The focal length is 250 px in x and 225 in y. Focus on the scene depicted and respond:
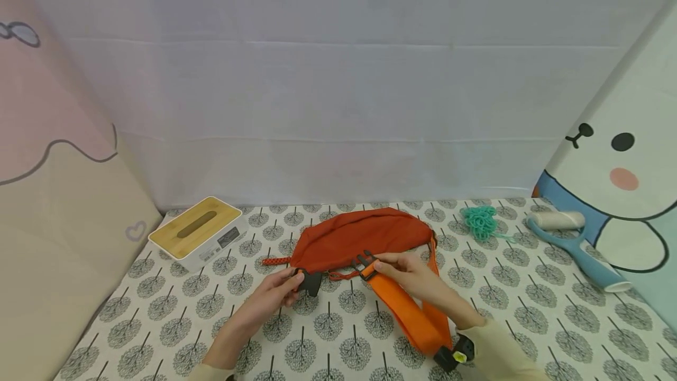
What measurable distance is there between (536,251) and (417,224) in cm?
26.0

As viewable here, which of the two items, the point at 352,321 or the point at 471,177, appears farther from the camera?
the point at 471,177

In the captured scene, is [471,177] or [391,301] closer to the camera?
[391,301]

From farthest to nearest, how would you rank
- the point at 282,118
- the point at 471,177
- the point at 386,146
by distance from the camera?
the point at 471,177 > the point at 386,146 > the point at 282,118

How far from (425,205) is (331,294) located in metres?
0.343

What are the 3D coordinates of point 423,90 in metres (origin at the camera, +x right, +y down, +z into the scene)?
(0.160, -0.213, 0.483)

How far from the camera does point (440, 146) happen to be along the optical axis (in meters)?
0.566

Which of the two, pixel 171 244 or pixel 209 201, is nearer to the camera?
pixel 171 244

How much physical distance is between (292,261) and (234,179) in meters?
0.269

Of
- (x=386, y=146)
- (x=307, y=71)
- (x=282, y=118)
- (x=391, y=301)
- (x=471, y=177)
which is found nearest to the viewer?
(x=391, y=301)

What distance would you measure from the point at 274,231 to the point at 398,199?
12.84 inches

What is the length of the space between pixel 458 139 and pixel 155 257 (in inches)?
28.34

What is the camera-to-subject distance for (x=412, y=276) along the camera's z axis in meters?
0.363

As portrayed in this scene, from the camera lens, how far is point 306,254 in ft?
1.645

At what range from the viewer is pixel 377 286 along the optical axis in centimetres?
39.6

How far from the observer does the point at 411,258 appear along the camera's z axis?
0.389 m

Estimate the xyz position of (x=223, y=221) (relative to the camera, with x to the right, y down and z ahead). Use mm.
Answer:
(-250, 75, 544)

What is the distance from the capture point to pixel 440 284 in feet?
1.157

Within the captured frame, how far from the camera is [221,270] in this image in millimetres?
524

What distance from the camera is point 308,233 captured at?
1.774ft

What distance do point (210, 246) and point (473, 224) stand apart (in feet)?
1.859

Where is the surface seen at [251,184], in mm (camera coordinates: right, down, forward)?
(-215, -16, 615)

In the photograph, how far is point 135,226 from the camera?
1.846ft
